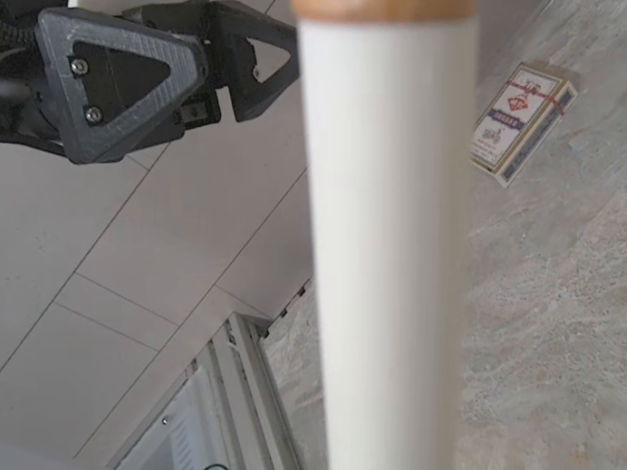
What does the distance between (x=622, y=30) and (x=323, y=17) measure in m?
0.511

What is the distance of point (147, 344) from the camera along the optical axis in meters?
0.710

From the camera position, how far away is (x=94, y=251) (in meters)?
0.647

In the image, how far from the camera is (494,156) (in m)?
0.489

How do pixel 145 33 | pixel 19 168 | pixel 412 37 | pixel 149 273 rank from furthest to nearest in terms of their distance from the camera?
pixel 149 273, pixel 19 168, pixel 145 33, pixel 412 37

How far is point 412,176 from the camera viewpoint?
0.152ft

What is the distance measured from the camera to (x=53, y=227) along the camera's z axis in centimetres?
62.5

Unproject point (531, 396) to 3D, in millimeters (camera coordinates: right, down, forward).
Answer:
(143, 99, 378)

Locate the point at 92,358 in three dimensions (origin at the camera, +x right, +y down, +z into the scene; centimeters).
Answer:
(-23.7, 12.9, 70.1)

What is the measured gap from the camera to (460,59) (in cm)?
4.4

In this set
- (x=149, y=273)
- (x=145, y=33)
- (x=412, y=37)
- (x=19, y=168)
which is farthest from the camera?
(x=149, y=273)

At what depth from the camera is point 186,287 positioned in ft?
2.266

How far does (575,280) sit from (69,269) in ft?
1.606

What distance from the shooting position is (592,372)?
355 mm

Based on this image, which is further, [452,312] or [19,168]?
[19,168]

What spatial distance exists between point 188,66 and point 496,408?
10.82 inches

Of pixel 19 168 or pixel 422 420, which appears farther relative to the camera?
pixel 19 168

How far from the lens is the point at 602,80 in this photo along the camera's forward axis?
459 millimetres

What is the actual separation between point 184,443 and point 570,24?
541mm

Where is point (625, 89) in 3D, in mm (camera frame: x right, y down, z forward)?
(236, -102, 439)

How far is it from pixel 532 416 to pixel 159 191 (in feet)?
1.366

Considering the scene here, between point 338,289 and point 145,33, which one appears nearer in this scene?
point 338,289

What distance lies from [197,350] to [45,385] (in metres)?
0.160
